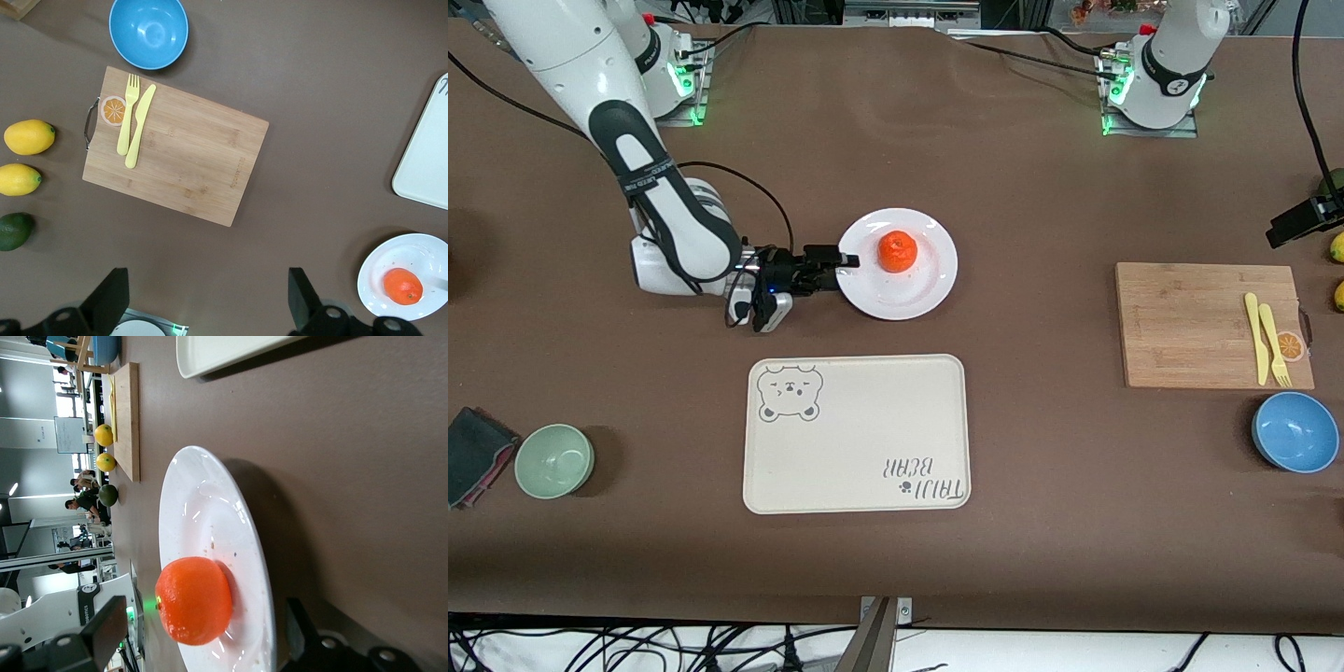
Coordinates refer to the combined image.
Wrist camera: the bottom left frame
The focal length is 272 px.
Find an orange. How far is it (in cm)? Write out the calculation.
Location: (195, 601)
Edge pixels: (188, 557), (200, 645)
Size in pixels = sqrt((200 - 188)^2 + (645 - 557)^2) = 89 px
Real size: about 6.9 cm
Distance from the camera = focal length * real size / size in pixels = 272 * 6.9 / 89 = 21.1 cm
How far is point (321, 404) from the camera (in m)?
0.14
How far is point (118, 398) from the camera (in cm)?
68.1
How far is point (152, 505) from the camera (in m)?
0.50
